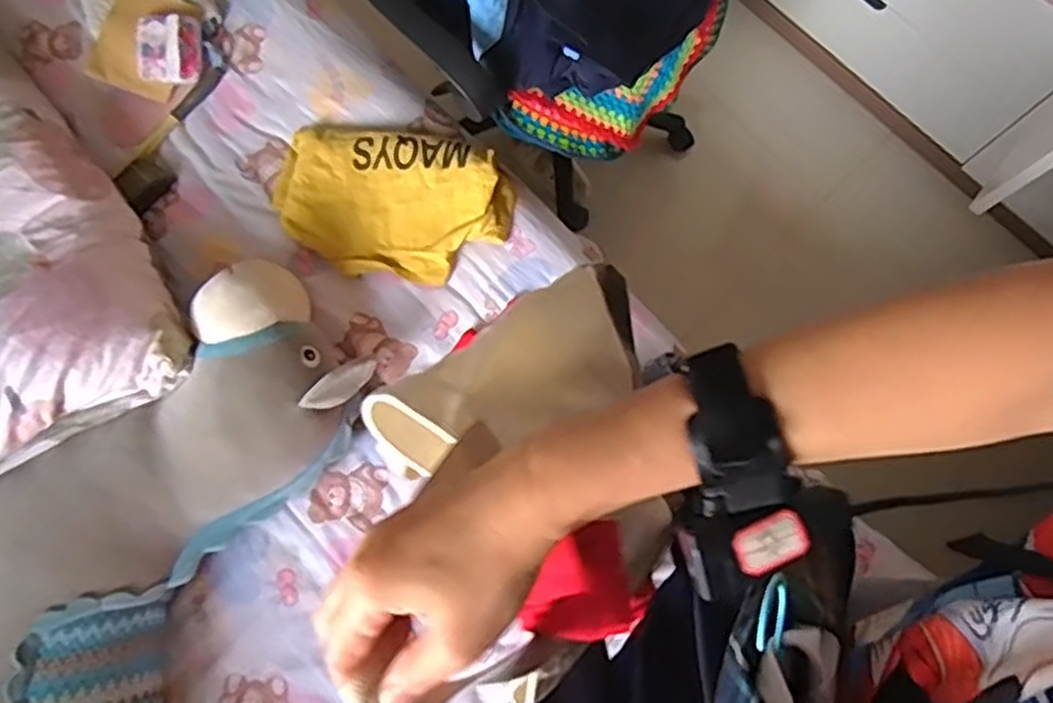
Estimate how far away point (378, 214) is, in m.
1.25
